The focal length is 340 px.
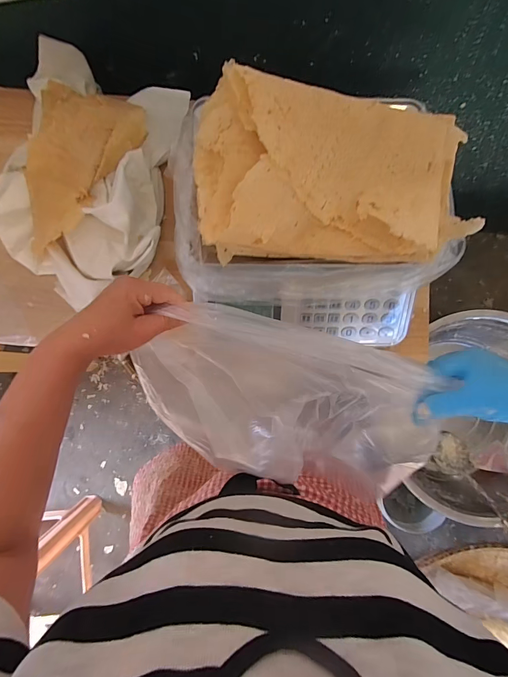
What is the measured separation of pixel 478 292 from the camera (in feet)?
4.630

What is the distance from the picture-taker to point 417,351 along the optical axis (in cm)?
59.4

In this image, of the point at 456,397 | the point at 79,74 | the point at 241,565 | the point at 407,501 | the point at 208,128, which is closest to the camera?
the point at 241,565

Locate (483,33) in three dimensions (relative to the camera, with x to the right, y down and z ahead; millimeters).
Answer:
(386, -513, 573)

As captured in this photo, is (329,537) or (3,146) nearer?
(329,537)

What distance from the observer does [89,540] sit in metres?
1.195

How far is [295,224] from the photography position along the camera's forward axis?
1.294 feet

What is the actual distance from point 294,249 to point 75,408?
1.218 meters

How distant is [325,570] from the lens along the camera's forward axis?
0.251 metres

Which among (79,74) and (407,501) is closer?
(79,74)

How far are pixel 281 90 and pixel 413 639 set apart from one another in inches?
19.03

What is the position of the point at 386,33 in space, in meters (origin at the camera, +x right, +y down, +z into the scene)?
(0.224, -0.515, 0.574)

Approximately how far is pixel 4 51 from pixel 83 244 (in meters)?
0.439

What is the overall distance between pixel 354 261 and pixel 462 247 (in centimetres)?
19.9

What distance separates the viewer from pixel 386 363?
34.2 centimetres

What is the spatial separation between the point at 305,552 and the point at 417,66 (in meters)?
0.812

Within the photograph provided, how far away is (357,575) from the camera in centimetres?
24.8

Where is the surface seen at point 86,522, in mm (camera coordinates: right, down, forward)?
(-584, 644, 1190)

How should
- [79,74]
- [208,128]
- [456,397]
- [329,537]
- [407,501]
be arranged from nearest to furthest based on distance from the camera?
[329,537] < [456,397] < [208,128] < [79,74] < [407,501]

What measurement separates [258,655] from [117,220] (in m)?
0.497

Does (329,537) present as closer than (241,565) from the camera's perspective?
No

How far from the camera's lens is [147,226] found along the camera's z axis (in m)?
0.558

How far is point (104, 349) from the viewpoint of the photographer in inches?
12.43
